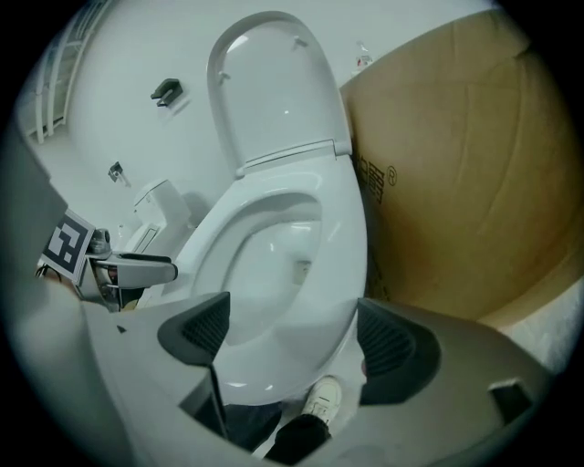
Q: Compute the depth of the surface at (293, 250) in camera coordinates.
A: 45.3 centimeters
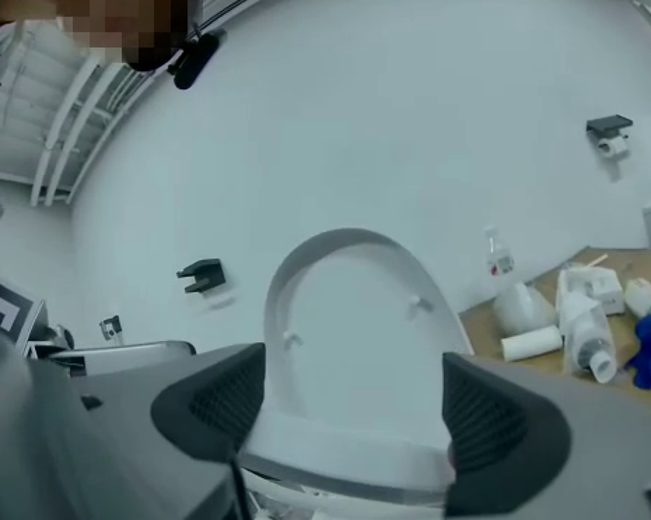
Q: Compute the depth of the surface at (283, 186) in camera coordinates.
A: 69.7 centimeters
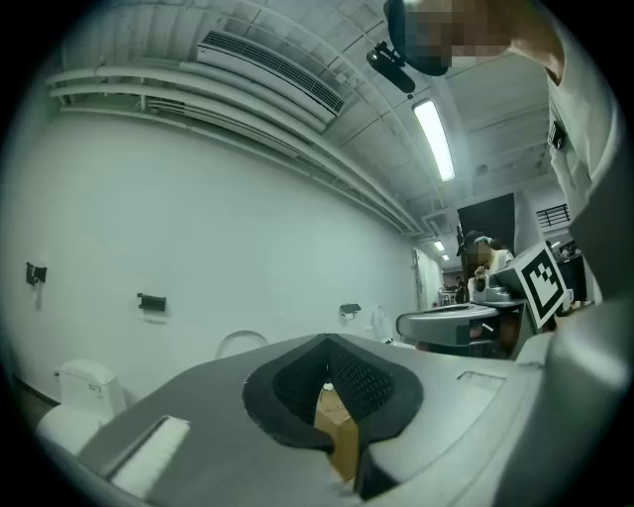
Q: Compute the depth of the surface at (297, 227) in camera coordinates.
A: 143.8 centimeters
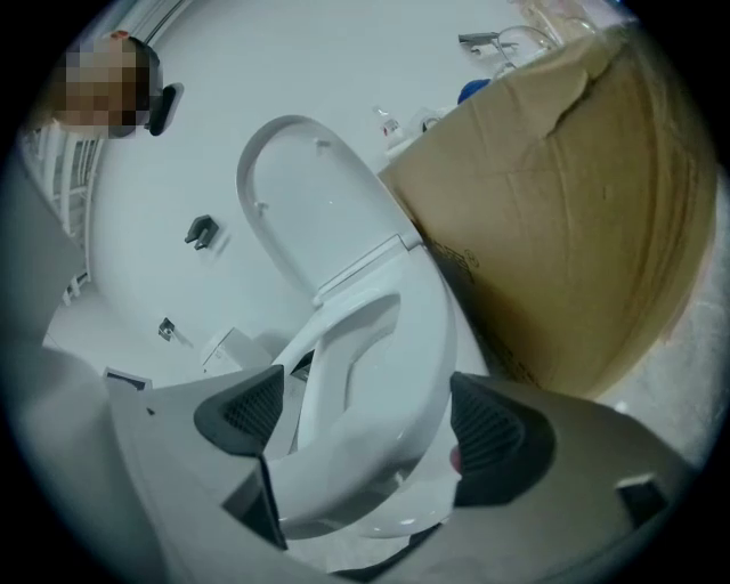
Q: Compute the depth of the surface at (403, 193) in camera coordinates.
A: 34.5 centimeters
